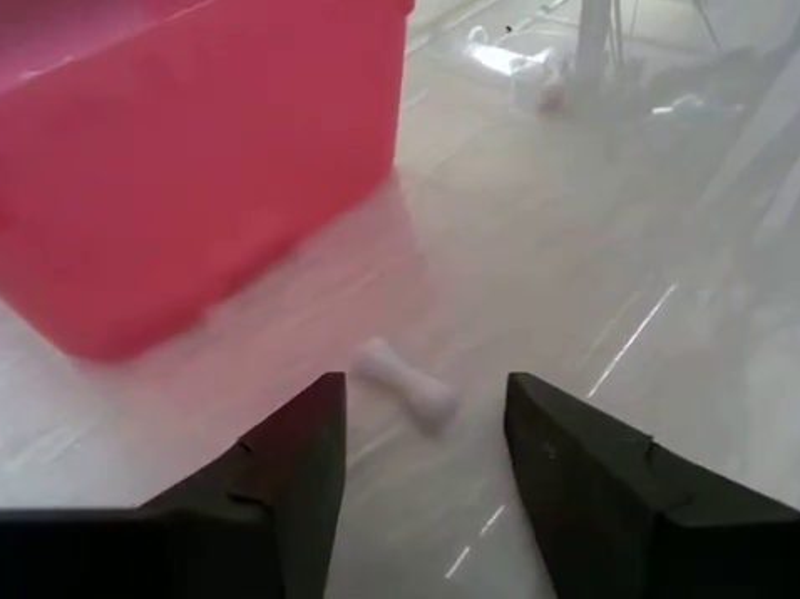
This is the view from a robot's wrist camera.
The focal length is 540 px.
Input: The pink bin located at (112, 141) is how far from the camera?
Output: 9.0 cm
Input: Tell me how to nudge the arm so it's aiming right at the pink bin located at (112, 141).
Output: left 5.5 cm, up 5.0 cm
